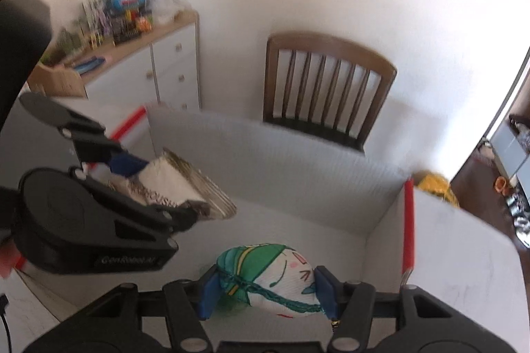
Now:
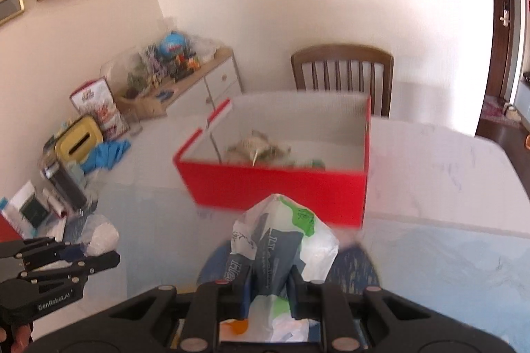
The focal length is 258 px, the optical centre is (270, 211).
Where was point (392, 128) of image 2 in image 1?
hidden
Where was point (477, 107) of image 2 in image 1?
[468, 149]
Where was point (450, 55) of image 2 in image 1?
[460, 87]
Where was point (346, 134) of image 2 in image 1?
[342, 216]
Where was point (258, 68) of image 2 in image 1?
[223, 43]
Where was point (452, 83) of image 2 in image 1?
[450, 117]
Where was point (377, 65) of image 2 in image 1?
[372, 74]
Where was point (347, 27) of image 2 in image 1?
[351, 20]
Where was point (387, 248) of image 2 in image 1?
out of view
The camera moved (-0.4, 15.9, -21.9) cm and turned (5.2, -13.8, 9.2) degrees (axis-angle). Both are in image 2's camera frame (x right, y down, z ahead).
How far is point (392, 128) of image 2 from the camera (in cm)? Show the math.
In image 1: hidden, so can't triangulate
Estimated depth ≈ 49.9 cm
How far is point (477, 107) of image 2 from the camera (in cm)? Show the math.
In image 1: (468, 149)
Lens distortion: too large to triangulate
Estimated depth ≈ 91.7 cm
